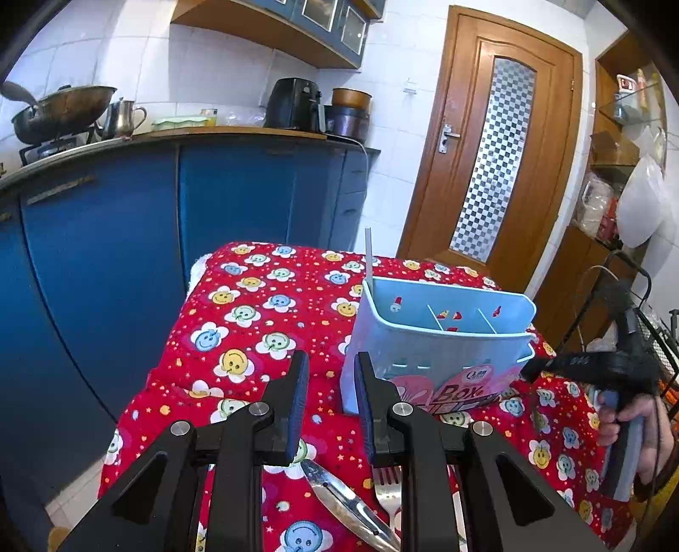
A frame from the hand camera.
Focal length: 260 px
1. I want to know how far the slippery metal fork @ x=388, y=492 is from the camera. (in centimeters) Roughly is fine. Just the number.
15
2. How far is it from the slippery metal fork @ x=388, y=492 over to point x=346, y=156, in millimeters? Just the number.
1256
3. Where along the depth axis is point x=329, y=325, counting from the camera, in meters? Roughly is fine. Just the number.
0.31
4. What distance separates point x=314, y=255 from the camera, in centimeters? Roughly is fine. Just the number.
46
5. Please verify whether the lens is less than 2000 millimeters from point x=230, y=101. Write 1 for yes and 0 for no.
1
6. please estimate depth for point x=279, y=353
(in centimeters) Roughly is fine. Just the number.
26
